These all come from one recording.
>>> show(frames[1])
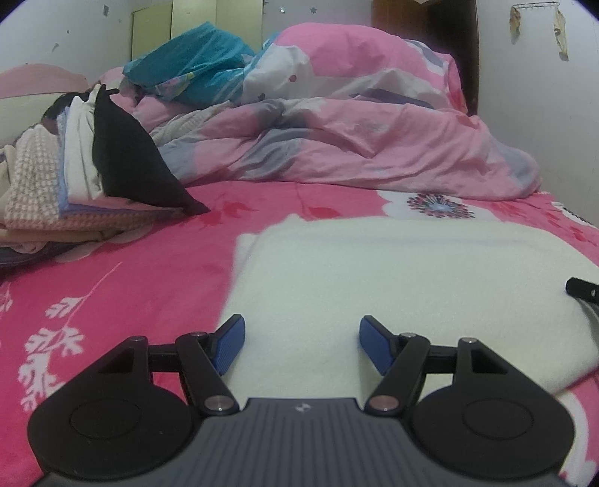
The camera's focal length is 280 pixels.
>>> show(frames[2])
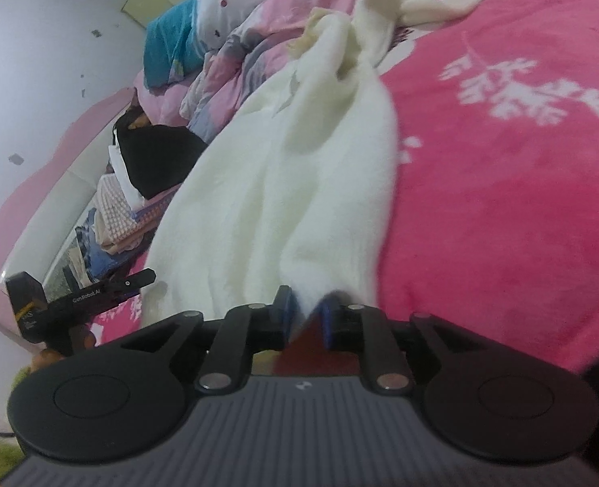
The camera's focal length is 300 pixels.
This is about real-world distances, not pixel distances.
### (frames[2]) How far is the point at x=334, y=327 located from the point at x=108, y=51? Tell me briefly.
Looks like 94.5 in.

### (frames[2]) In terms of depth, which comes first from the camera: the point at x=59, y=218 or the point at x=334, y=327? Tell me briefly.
the point at x=334, y=327

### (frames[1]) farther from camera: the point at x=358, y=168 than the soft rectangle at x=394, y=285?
yes

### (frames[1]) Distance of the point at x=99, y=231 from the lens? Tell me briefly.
13.8 in, roughly.

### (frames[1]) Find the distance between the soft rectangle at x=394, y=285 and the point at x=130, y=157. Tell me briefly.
Looks like 15.5 in.

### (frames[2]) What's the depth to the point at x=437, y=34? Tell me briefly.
Estimated at 10.8 in.

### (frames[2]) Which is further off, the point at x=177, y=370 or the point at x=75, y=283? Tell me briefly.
The point at x=75, y=283 is further.

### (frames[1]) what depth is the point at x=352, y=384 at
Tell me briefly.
It's about 5.0 in away.

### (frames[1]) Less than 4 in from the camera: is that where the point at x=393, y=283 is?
no

